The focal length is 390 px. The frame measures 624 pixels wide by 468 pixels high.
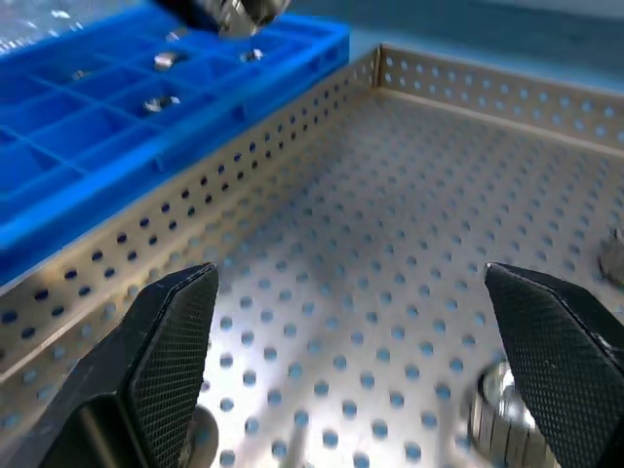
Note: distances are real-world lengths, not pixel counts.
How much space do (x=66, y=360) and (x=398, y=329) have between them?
16.8 centimetres

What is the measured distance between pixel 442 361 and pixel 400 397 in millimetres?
28

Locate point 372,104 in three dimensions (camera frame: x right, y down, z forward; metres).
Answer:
(0.063, -0.123, 0.364)

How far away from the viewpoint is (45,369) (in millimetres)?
189

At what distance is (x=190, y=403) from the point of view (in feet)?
0.258

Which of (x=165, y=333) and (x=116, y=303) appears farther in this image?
(x=116, y=303)

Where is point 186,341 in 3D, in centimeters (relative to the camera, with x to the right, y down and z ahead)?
(-2.4, 2.2, 7.7)

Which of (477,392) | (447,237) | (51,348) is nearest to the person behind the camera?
(477,392)

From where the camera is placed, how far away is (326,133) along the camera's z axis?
332mm

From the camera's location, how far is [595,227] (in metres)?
0.238

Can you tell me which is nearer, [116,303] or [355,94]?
[116,303]

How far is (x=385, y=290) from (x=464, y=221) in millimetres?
78

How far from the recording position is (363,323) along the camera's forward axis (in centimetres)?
20.2

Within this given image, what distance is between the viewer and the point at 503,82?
1.038 feet

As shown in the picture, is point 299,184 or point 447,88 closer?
point 299,184

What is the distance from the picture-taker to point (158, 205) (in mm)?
225

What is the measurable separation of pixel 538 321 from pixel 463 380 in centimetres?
11.3

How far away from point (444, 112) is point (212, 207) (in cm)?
22.6

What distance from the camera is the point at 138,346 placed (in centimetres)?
6.2

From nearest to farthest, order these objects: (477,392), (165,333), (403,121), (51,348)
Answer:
(165,333)
(477,392)
(51,348)
(403,121)

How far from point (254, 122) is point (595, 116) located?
0.847 feet

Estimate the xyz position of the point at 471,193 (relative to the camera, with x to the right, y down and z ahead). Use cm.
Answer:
(11.5, -2.8, 26.7)

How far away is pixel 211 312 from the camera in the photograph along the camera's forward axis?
95 millimetres
